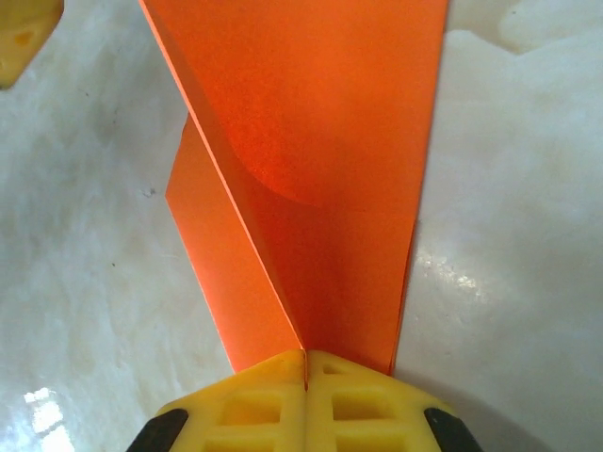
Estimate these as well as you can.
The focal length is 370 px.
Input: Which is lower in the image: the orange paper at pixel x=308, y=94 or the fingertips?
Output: In the image, the fingertips appear lower than the orange paper at pixel x=308, y=94.
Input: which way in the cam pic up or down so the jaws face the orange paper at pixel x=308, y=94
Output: Should be up.
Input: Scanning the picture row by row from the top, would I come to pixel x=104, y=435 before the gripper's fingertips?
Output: No.
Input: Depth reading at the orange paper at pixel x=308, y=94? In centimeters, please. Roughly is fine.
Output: Maybe 11 centimeters.
